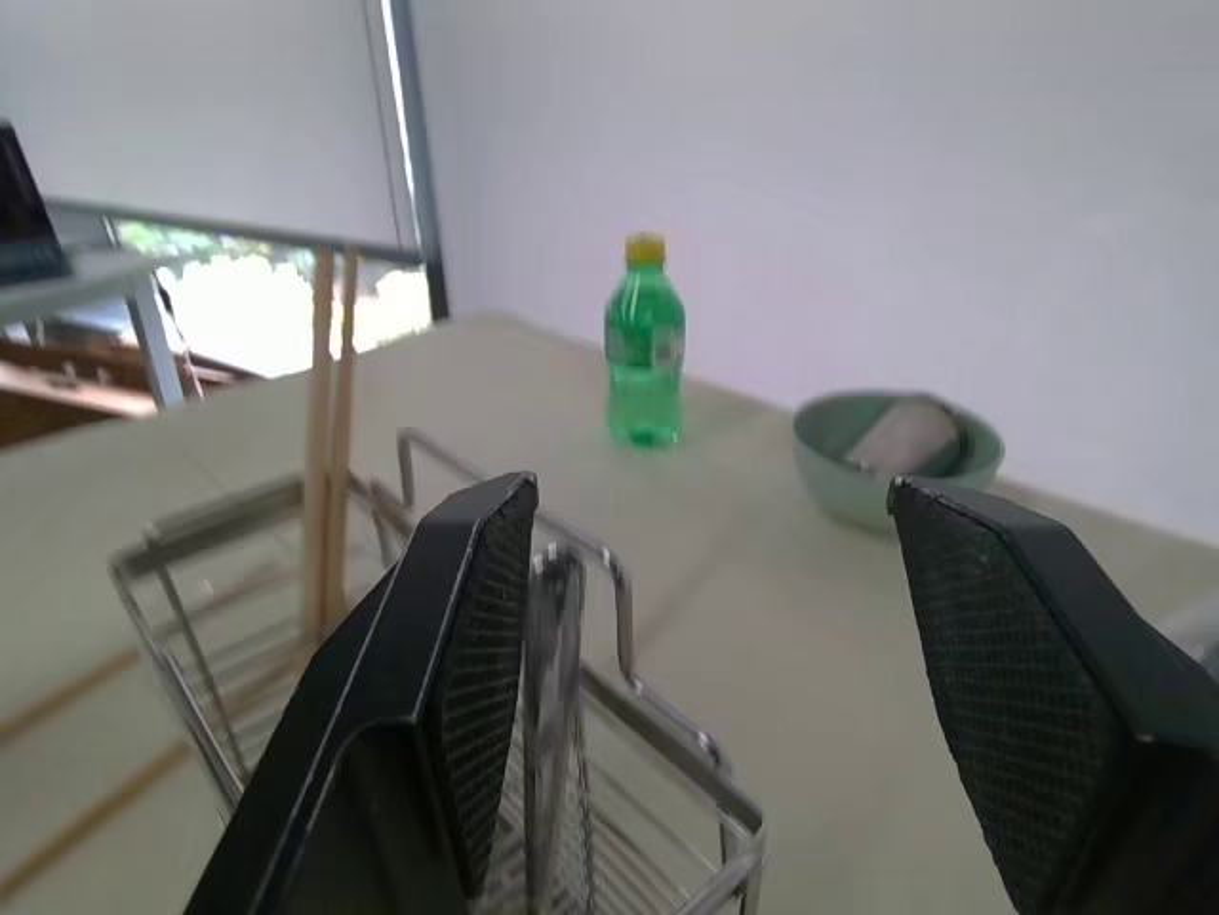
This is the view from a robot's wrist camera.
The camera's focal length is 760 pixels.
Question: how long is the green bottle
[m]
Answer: 0.170 m.

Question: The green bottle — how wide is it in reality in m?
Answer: 0.061 m.

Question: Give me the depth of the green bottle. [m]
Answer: 0.569 m.

